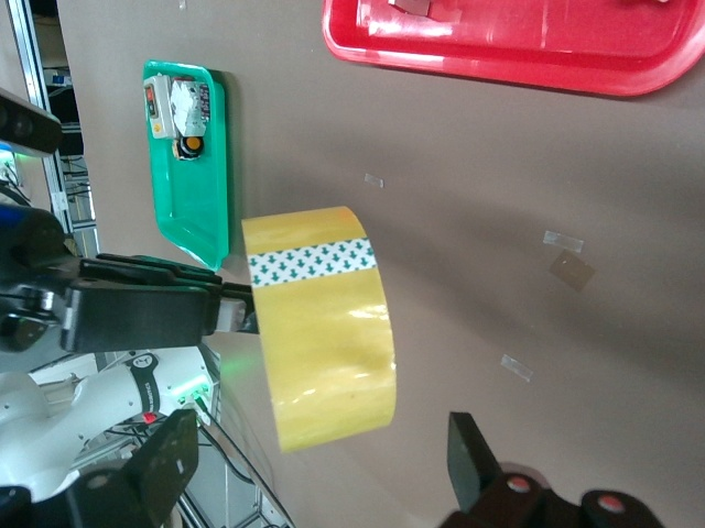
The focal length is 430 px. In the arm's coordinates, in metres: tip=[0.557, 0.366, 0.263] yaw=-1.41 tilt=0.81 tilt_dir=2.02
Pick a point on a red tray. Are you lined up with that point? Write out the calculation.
Red tray: at (598, 46)
Where the gripper would land, going straight down: (390, 380)
Gap right in the picture ≈ -0.004 m
Gap up in the picture ≈ 0.159 m
Picture right, in the arm's axes = (cos(yaw), sin(yaw)) = (cos(-1.41), sin(-1.41)) = (0.160, -0.987)
Picture up, in the arm's axes = (-sin(yaw), cos(yaw)) = (0.987, 0.160)
Move = gap right * picture right + gap up * picture up = -0.004 * (0.160, -0.987) + 0.159 * (0.987, 0.160) = (0.156, 0.029) m
Goal = tip + move = (0.557, 0.366) + (0.156, 0.029) = (0.713, 0.395) m
Length of the move = sqrt(0.156^2 + 0.029^2) = 0.159 m
Lined up (within 0.02 m)? 0.159 >= 0.02, so no
